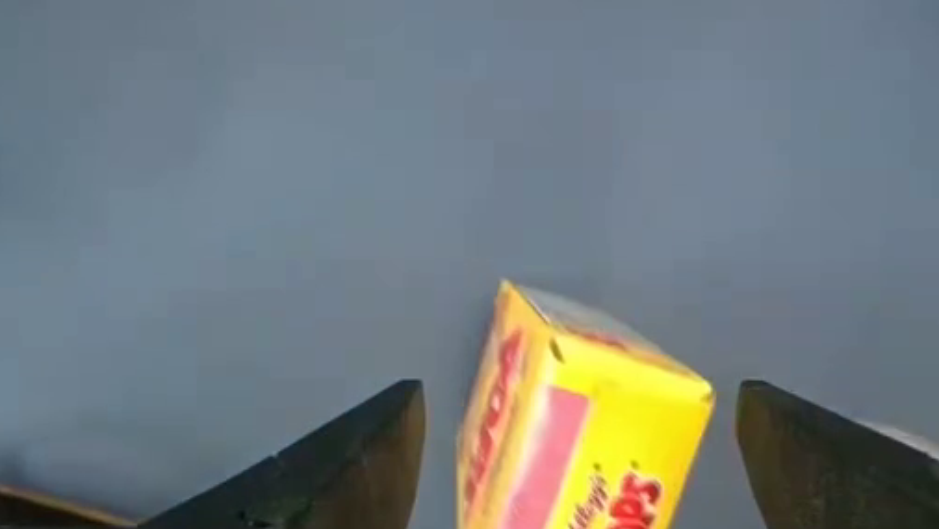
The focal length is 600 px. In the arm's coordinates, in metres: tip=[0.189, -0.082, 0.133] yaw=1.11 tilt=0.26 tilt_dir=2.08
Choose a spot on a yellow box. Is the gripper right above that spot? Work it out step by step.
Yellow box: at (568, 463)
Where the gripper would land: (567, 384)
Offset right in the image ≈ 0.000 m
Offset up in the image ≈ -0.017 m
Image right, in the arm's axes = (cos(yaw), sin(yaw)) = (cos(1.11), sin(1.11)) = (0.445, 0.896)
Image up, in the arm's axes = (-sin(yaw), cos(yaw)) = (-0.896, 0.445)
Move = offset right × image right + offset up × image up = 0.000 × (0.445, 0.896) + (-0.017) × (-0.896, 0.445) = (0.015, -0.008) m
Goal = tip + move = (0.189, -0.082) + (0.015, -0.008) = (0.204, -0.090) m
Distance to move = √(0.015² + (-0.008)²) = 0.017 m
Lined up (within 0.02 m)? 0.017 < 0.02, so yes
